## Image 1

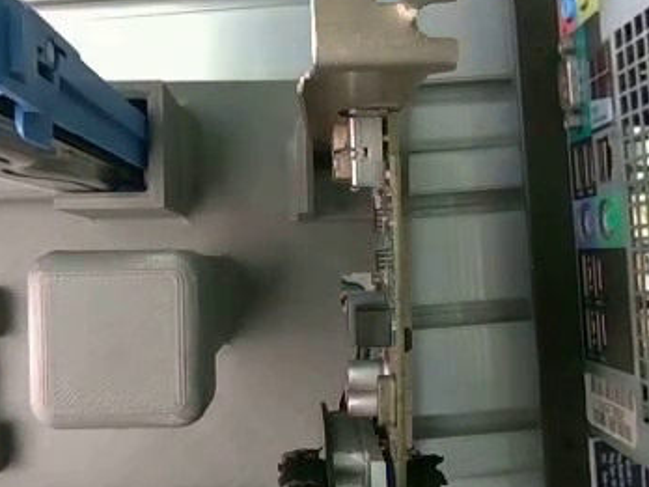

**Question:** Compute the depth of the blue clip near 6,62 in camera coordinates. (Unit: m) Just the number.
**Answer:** 0.112

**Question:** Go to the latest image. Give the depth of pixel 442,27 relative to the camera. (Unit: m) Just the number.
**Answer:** 0.265

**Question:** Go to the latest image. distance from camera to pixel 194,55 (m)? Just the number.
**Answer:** 0.265

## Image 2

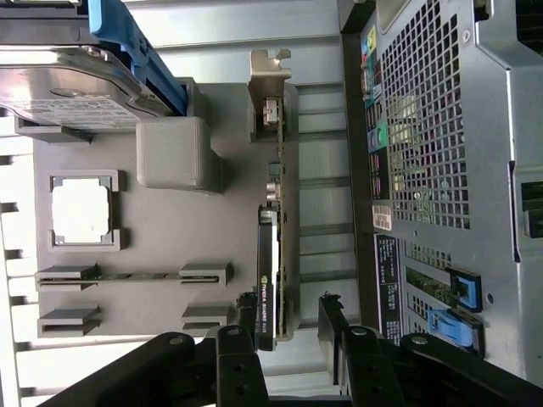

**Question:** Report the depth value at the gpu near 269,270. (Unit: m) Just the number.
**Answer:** 0.203

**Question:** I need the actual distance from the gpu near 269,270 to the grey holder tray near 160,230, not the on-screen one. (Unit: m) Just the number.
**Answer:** 0.117

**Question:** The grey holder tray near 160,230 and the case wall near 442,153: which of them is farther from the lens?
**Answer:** grey holder tray

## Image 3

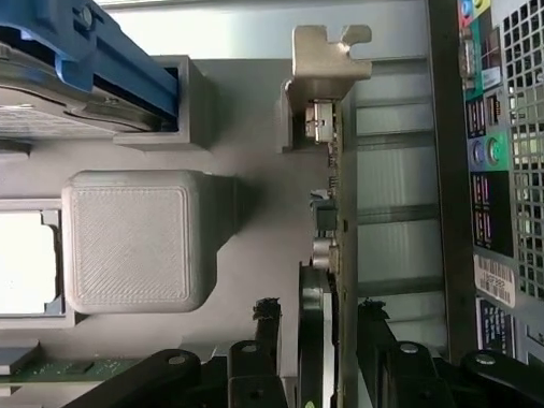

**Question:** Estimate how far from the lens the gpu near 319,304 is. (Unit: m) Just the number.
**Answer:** 0.151

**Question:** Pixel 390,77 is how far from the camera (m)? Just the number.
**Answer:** 0.221

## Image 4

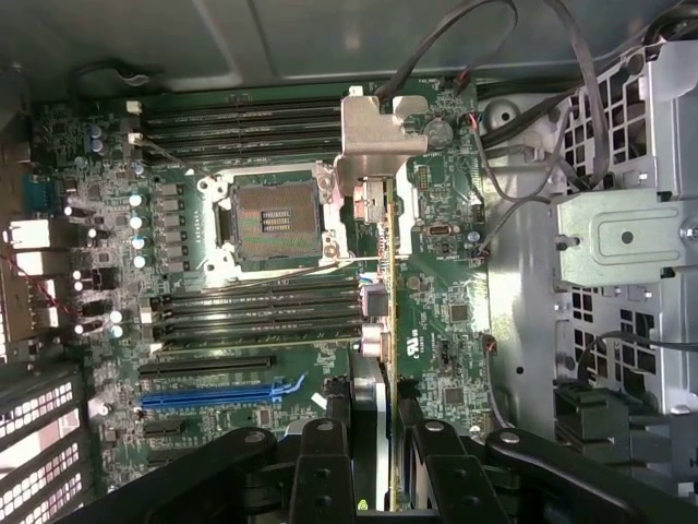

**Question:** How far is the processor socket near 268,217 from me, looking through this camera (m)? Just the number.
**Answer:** 0.291

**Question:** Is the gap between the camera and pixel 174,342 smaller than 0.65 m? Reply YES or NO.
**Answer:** YES

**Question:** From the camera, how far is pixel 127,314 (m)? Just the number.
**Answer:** 0.293

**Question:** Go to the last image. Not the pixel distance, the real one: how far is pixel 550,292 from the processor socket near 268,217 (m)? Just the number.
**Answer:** 0.213

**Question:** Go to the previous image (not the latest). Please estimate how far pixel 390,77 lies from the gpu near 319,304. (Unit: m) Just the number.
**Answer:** 0.133

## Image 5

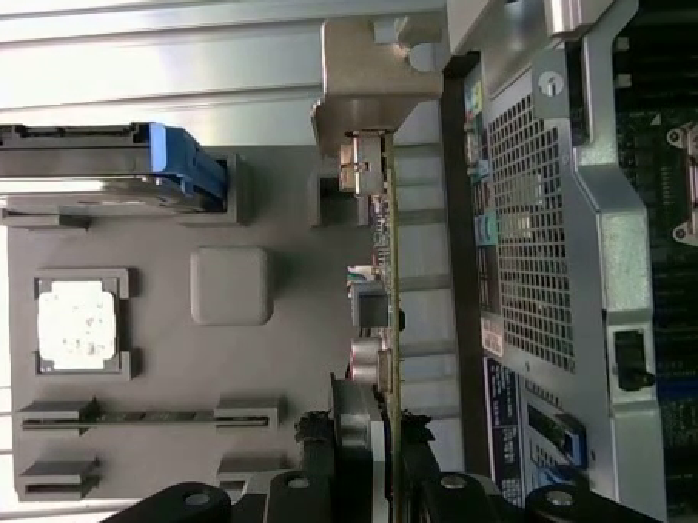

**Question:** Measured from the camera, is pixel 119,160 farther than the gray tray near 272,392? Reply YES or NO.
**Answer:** NO

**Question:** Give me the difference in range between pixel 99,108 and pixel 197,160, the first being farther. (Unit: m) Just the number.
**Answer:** 0.117

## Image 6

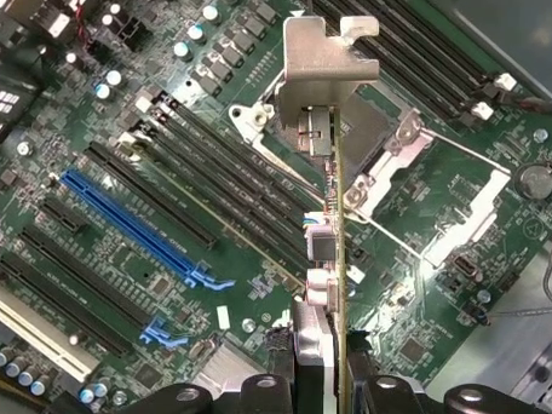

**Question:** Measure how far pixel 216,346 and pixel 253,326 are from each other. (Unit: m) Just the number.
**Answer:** 0.025

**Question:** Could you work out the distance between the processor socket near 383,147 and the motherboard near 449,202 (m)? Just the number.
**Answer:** 0.052

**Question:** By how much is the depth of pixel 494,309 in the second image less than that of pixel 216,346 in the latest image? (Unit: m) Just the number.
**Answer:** 0.151

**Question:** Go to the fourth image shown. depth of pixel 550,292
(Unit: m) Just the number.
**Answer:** 0.316

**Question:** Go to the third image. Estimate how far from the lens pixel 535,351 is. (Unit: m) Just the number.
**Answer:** 0.191

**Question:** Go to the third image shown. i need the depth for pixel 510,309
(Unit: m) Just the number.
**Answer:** 0.178

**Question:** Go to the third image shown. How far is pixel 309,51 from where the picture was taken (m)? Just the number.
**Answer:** 0.100

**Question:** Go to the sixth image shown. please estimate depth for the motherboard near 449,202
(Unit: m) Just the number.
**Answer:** 0.277

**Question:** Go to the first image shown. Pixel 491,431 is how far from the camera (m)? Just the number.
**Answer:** 0.263

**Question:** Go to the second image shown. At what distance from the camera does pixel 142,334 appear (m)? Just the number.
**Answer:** 0.278

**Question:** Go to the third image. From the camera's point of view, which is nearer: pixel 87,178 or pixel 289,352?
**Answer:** pixel 87,178

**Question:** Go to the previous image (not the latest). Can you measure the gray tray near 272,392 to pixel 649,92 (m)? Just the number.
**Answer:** 0.278

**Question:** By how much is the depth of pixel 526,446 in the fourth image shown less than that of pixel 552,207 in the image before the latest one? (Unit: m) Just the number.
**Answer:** 0.139

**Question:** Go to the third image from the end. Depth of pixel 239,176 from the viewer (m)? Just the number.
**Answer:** 0.290

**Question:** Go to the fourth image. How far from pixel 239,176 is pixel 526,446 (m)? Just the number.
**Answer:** 0.246

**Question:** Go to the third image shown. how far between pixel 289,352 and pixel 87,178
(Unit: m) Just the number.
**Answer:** 0.170

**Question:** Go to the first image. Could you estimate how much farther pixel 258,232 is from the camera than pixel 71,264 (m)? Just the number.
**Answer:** 0.140

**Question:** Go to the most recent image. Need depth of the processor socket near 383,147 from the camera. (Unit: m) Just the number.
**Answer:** 0.272

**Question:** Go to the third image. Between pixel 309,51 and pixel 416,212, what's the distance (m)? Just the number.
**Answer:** 0.149

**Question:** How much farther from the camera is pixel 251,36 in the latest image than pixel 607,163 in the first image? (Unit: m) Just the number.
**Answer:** 0.051

